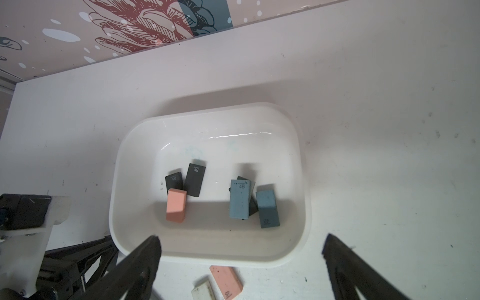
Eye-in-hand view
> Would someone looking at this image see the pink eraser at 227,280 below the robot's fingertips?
yes
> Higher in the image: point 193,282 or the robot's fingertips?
the robot's fingertips
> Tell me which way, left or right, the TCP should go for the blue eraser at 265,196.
right
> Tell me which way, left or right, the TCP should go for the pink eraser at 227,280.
left
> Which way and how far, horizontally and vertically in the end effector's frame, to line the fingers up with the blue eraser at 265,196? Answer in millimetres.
right by 32mm, down by 68mm
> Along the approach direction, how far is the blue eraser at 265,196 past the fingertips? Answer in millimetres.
around 115mm
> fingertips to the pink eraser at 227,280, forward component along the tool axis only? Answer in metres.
around 0.062m
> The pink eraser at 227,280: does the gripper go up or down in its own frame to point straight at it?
down
